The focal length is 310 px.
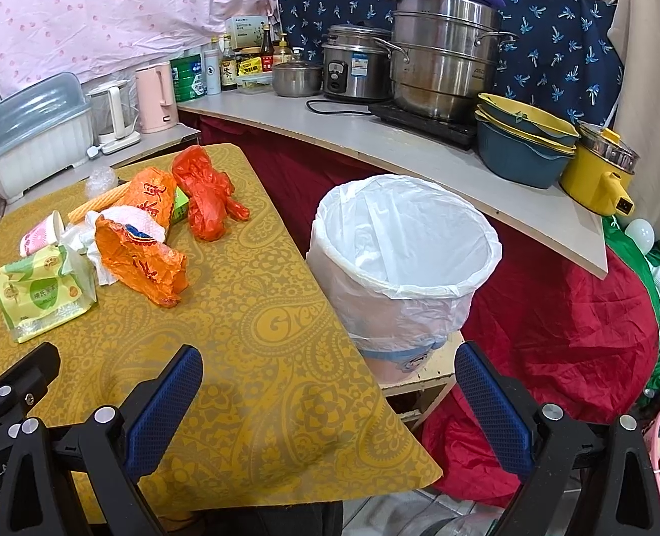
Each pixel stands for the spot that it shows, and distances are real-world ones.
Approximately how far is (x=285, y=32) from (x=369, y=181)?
124.2 cm

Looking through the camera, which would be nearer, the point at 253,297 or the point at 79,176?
the point at 253,297

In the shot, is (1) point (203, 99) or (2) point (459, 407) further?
(1) point (203, 99)

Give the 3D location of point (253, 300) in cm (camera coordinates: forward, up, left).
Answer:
(32.4, -3.4, 8.1)

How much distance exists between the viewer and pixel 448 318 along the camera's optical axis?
367 mm

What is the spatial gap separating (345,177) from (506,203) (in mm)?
395

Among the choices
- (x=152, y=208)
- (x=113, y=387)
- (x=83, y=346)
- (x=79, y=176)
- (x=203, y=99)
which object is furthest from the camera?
(x=203, y=99)

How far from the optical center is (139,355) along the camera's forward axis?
0.856 ft

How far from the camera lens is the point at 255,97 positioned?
959 millimetres

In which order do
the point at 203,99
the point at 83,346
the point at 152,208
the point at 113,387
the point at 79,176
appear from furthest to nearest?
the point at 203,99, the point at 79,176, the point at 152,208, the point at 83,346, the point at 113,387

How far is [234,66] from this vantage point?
1.05 metres

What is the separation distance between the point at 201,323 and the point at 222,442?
12.9cm

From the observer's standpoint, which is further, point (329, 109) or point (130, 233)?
point (329, 109)

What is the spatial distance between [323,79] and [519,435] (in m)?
1.05

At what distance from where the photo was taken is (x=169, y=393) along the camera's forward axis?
0.08 meters

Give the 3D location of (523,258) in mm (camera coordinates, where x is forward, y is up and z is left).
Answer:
(534, 16, -380)

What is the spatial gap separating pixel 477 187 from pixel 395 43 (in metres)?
0.41

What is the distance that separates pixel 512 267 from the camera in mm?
559

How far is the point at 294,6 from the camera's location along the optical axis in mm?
1040

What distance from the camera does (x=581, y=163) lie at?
0.47m

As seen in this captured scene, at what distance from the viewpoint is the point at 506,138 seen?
0.47 m

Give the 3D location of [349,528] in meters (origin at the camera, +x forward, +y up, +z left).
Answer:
(0.664, -0.747, -0.055)

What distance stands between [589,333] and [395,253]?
46.0 cm
